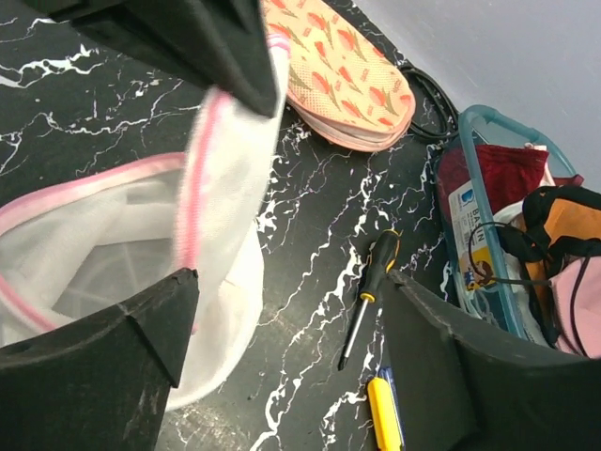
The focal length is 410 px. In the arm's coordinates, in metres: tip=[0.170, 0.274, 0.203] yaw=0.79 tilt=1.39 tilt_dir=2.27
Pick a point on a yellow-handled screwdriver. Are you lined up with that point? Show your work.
Yellow-handled screwdriver: pixel (383, 253)
Where the gripper would land, going straight down: (178, 365)
Offset right in the picture ~ 0.186 m
Offset up in the picture ~ 0.122 m
Picture right, in the arm's axes = (cos(yaw), sin(yaw)) = (cos(0.79), sin(0.79)) = (0.704, 0.710)
Picture up, in the arm's axes = (-sin(yaw), cos(yaw)) = (-0.710, 0.704)
Move = offset right * picture right + offset up * picture up = 0.186 * (0.704, 0.710) + 0.122 * (-0.710, 0.704) = (0.044, 0.218) m
Target = tip + move = (0.170, 0.274) + (0.044, 0.218) = (0.214, 0.492) m
Distance to move = sqrt(0.044**2 + 0.218**2) = 0.222 m
Lined up (within 0.02 m)? 0.222 >= 0.02, so no
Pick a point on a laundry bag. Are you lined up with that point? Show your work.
Laundry bag: pixel (96, 235)
Where the gripper would land, going straight down: (178, 365)
Offset right in the picture ~ -0.072 m
Offset up in the picture ~ 0.076 m
Picture right, in the arm's axes = (cos(yaw), sin(yaw)) = (cos(0.79), sin(0.79)) = (0.704, 0.710)
Picture up, in the arm's axes = (-sin(yaw), cos(yaw)) = (-0.710, 0.704)
Move = offset right * picture right + offset up * picture up = -0.072 * (0.704, 0.710) + 0.076 * (-0.710, 0.704) = (-0.105, 0.002) m
Target = tip + move = (0.170, 0.274) + (-0.105, 0.002) = (0.065, 0.276) m
Distance to move = sqrt((-0.105)**2 + 0.002**2) = 0.105 m
Lined up (within 0.02 m)? 0.105 >= 0.02, so no
